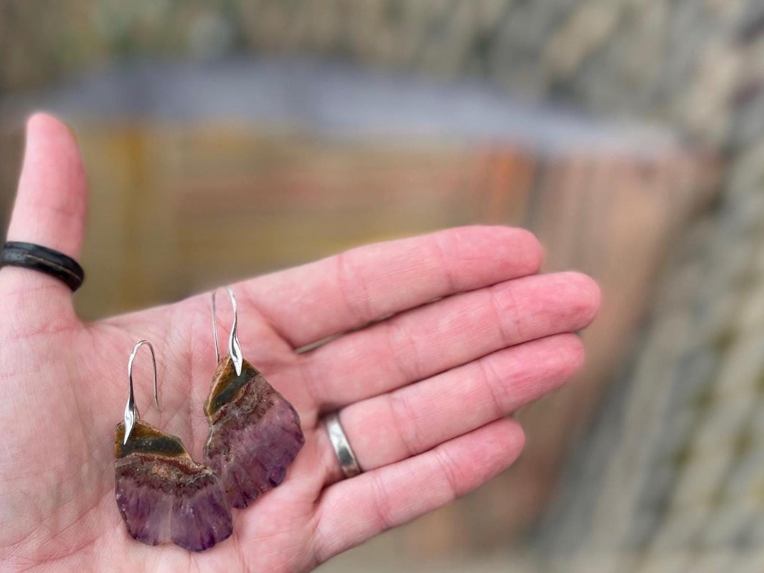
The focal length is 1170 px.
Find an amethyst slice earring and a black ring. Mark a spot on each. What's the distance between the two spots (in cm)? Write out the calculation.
Amethyst slice earring: at (248, 424), depth ~ 29.3 cm
Black ring: at (44, 262), depth ~ 28.3 cm
Gap across the image ~ 6.3 cm
Depth gap = 29.3 - 28.3 = 1.0 cm
Total distance = sqrt(gap across the image**2 + depth gap**2) = sqrt(6.3**2 + 1.0**2) = 6.4 cm
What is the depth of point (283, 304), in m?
0.311
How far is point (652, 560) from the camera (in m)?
0.407
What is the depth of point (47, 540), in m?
0.280
